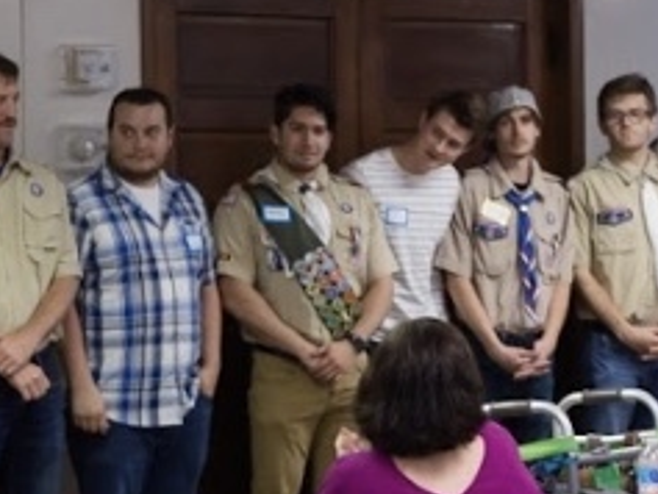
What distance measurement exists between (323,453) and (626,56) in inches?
80.1

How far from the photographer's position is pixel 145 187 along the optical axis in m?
8.53

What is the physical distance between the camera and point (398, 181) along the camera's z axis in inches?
363

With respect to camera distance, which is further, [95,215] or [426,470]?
[95,215]

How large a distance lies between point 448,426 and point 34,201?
2746 mm

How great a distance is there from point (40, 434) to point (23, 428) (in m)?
0.05

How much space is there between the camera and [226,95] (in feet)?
30.7

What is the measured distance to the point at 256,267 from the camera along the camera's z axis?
29.1 feet

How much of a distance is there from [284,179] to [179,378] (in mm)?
766

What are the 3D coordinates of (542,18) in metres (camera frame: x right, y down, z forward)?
(0.71, -0.76, 10.13)

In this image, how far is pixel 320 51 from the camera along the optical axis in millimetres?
9546

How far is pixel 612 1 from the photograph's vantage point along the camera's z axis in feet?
33.5

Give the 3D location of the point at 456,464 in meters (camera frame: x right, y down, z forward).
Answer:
(0.25, 0.42, 5.87)

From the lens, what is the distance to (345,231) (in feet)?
29.2

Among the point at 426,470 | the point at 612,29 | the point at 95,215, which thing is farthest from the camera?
the point at 612,29

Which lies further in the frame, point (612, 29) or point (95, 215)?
point (612, 29)

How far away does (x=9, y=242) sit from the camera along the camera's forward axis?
324 inches

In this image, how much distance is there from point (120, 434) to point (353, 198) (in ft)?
3.54

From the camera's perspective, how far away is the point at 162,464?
340 inches

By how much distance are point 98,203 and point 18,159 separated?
0.25 m

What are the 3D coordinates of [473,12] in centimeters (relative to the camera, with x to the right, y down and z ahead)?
(47, -76, 991)

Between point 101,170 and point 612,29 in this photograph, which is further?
point 612,29

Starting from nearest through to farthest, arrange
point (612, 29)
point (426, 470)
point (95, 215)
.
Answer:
point (426, 470), point (95, 215), point (612, 29)
